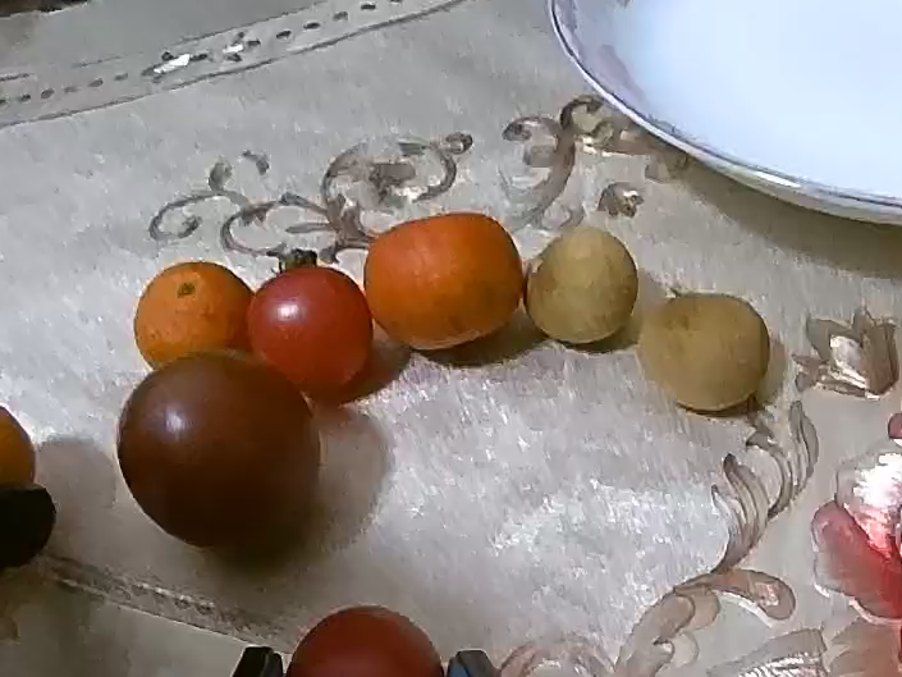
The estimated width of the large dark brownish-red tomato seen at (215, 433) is 40mm.
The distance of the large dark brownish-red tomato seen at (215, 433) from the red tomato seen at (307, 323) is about 39mm.
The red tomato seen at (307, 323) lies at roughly 202mm from the camera.
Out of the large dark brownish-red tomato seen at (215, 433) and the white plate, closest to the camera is the large dark brownish-red tomato.
